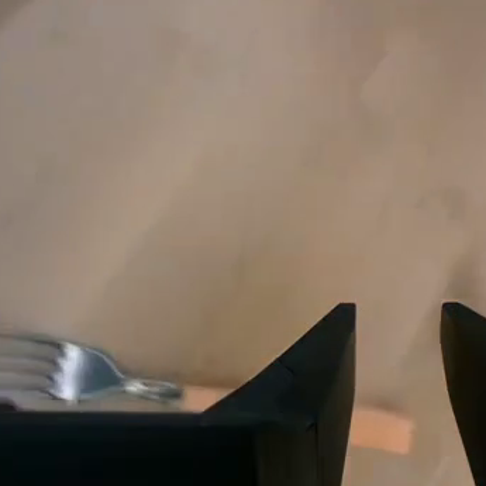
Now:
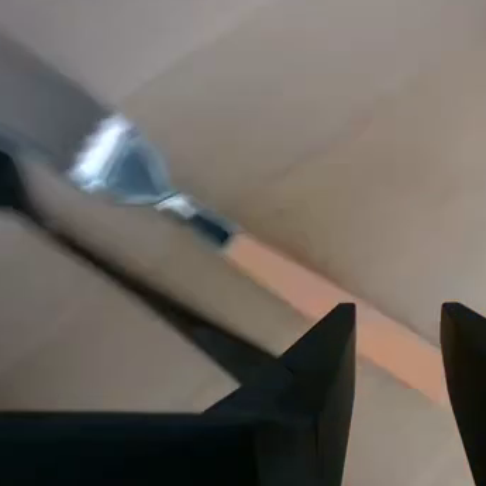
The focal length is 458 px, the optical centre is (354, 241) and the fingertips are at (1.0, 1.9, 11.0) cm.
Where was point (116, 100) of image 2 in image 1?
[67, 329]
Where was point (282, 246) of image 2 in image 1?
[222, 382]
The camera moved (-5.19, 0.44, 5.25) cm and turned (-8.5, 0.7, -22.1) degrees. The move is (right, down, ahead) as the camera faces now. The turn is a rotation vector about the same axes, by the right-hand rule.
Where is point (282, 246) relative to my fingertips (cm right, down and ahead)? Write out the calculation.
Same point in image 1: (222, 382)
Lens distortion: small
With the camera's turn undone = (222, 382) rotated by (8.5, -0.7, 22.1) degrees = (190, 253)
Parallax in x = 190 - 282 = -92 px
Pixels from centre = 190 - 354 = -164 px
Depth = (focal length × move right - pixels from centre × move ahead) / parallax = (458 × (-5.19) - (-164) × 5.25) / (-92) = (-2377.02 - (-861)) / (-92) = -1516.02 / (-92) = 16.5 cm
Right of the camera = (x - centre x) × depth / focal length = (282 - 354) × 16.5 / 458 = -2.6 cm
Down from the camera = (y - centre y) × depth / focal length = (246 - 241) × 16.5 / 458 = 0.2 cm
Offset = (right, down, depth) - fingertips = (-2.6, 0.2, 16.5) - (1.0, 1.9, 11.0) = (-3.6, -1.7, 5.5) cm
Would closing now pinch that exact spot? no
